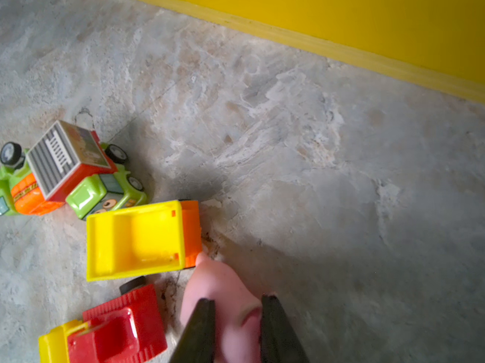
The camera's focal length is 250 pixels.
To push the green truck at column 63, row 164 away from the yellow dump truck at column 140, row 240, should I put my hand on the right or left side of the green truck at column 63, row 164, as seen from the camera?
right
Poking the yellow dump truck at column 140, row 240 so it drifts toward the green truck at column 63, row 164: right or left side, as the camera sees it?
right
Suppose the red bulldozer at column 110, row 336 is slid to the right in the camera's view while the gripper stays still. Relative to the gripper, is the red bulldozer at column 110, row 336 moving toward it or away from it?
toward it
